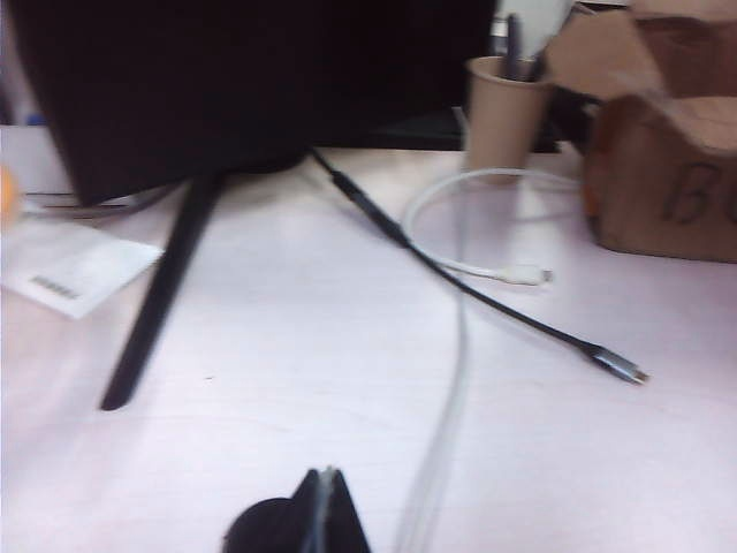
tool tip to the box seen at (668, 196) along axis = 276 mm.
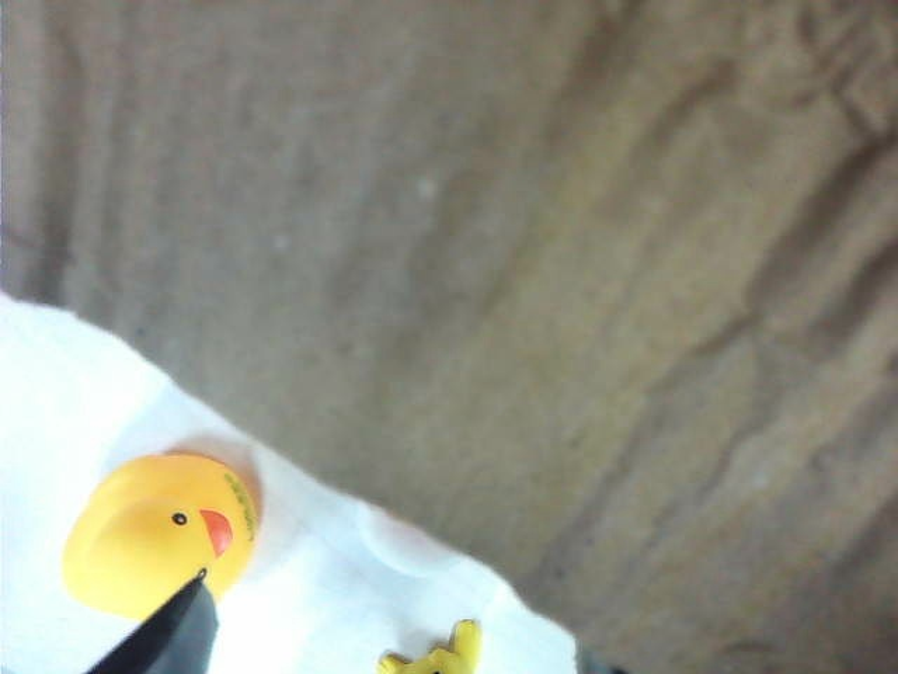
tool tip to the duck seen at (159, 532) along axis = 40 mm.
